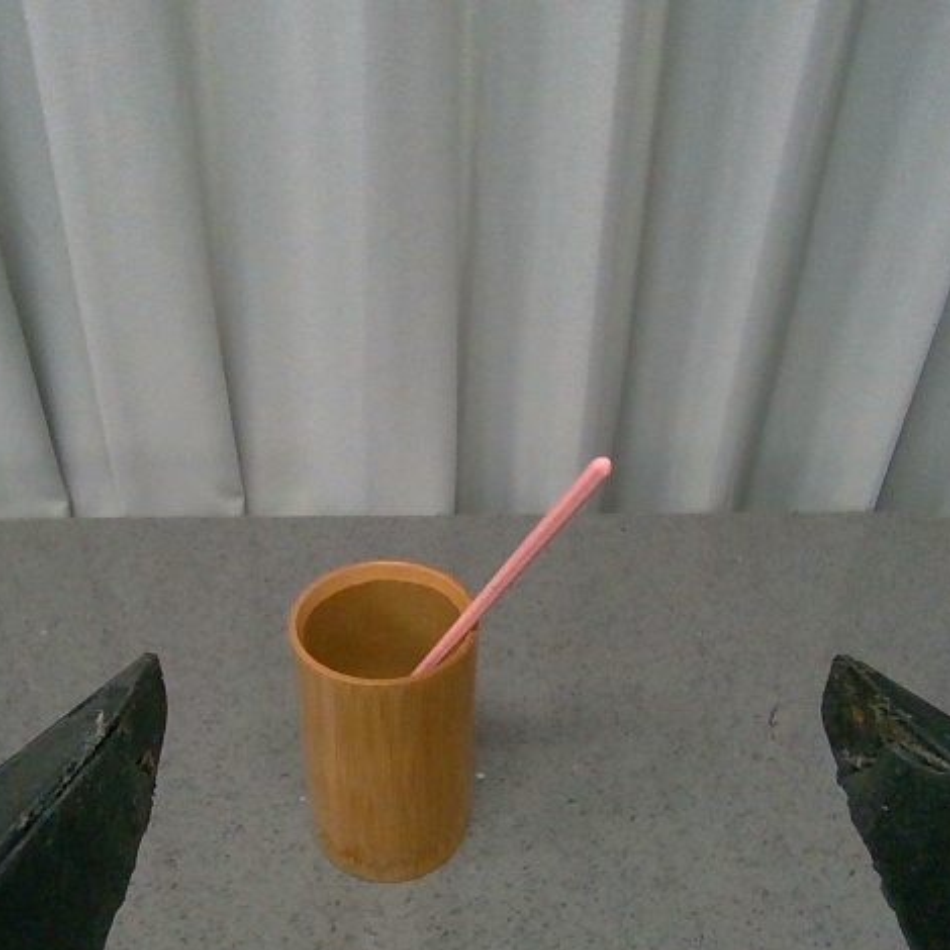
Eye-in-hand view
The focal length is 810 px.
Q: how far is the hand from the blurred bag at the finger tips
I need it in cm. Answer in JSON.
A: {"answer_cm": null}
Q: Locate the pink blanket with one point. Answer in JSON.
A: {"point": null}
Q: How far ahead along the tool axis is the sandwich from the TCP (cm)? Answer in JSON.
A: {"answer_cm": null}
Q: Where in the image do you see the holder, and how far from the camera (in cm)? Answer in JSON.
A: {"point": [385, 769], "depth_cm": 33.6}
